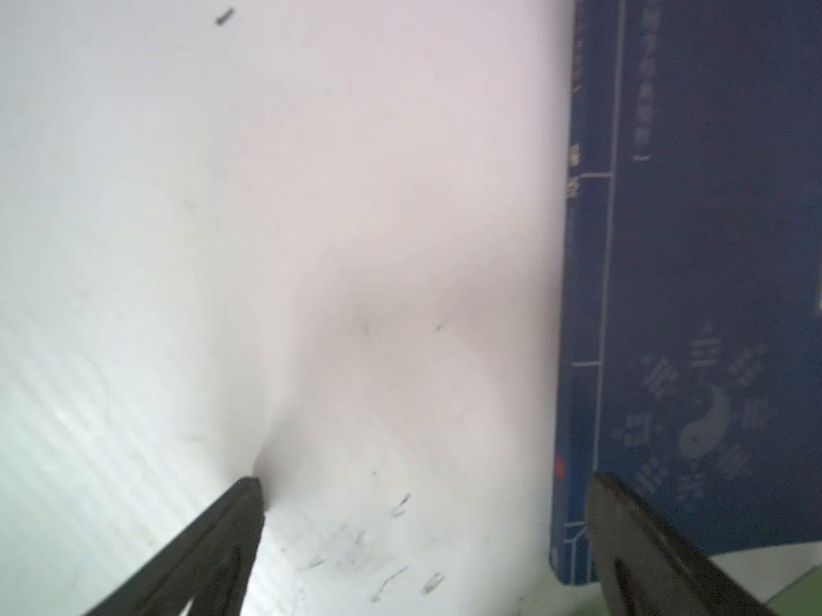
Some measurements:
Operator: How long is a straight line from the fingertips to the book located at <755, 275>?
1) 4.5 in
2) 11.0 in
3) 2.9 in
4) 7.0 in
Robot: 1)
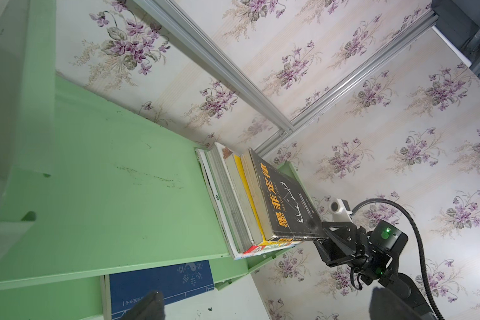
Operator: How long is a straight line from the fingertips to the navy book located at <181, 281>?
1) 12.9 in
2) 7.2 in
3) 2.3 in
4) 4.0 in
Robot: 1)
